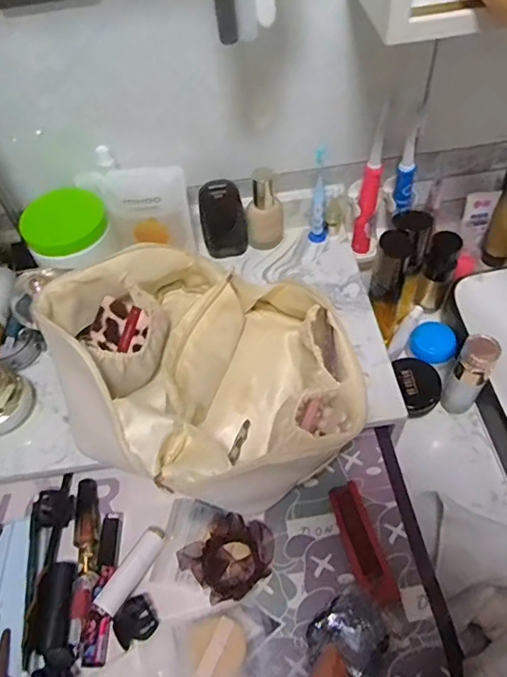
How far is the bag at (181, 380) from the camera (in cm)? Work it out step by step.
Endpoints: (59, 378), (364, 380)
Actual size ≈ 31.1 cm
Size in pixels = sqrt((364 - 59)^2 + (380 - 378)^2) = 305 px
Focal length ≈ 520 px
Distance = focal length * actual size / size in pixels = 520 * 31.1 / 305 = 53.0 cm
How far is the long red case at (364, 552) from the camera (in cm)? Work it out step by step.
Endpoints: (338, 487), (386, 607)
Actual size ≈ 12.1 cm
Size in pixels = sqrt((386 - 338)^2 + (607 - 487)^2) = 129 px
Distance = focal length * actual size / size in pixels = 520 * 12.1 / 129 = 48.8 cm
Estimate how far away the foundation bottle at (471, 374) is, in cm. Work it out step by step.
Endpoints: (488, 336), (450, 413)
Actual size ≈ 9.8 cm
Size in pixels = sqrt((488 - 450)^2 + (413 - 336)^2) = 86 px
Distance = focal length * actual size / size in pixels = 520 * 9.8 / 86 = 59.3 cm
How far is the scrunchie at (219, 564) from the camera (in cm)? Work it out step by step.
Endpoints: (199, 585), (266, 525)
Actual size ≈ 8.4 cm
Size in pixels = sqrt((266 - 199)^2 + (585 - 525)^2) = 90 px
Distance = focal length * actual size / size in pixels = 520 * 8.4 / 90 = 48.5 cm
